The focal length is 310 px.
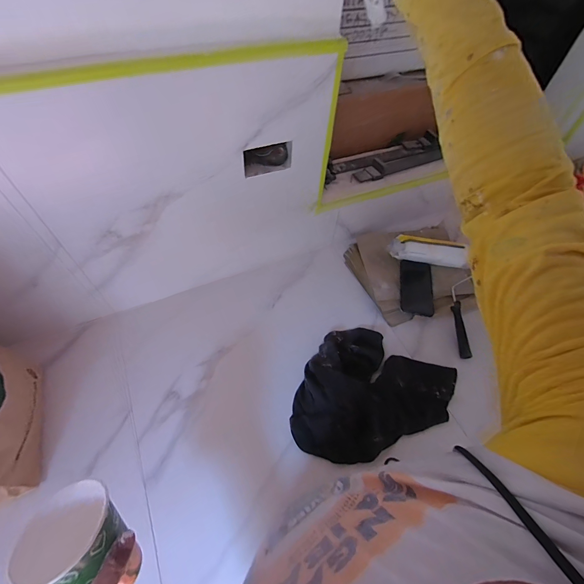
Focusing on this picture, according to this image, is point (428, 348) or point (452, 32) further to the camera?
point (428, 348)

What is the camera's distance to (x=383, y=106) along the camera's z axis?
2.986ft

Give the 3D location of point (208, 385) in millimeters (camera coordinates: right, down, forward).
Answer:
(-183, 205, 681)

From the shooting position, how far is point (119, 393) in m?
0.676

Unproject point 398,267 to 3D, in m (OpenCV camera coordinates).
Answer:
(0.296, -0.068, 0.872)

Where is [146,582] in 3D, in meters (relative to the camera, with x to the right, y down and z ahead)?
(-0.231, 0.461, 0.496)

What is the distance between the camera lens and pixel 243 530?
0.551 metres

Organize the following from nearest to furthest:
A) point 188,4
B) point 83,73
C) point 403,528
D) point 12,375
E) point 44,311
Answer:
point 403,528 < point 83,73 < point 12,375 < point 44,311 < point 188,4

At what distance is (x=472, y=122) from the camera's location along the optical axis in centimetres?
28.1

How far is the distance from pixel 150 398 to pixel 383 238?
751 mm

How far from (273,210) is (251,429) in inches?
22.13

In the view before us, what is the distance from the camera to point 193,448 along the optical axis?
24.17 inches

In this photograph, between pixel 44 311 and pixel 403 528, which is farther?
pixel 44 311

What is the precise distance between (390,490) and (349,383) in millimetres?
360

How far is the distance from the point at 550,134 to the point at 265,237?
0.701 m

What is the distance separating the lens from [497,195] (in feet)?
0.903

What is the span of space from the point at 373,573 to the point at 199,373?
1.862 ft

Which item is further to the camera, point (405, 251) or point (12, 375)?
point (405, 251)

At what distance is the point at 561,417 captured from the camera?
0.617 ft

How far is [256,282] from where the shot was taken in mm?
907

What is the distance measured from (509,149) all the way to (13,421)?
78.2 centimetres

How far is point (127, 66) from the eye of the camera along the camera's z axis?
0.515 metres

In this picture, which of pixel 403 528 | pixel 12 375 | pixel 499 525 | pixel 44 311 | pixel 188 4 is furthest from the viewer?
pixel 188 4
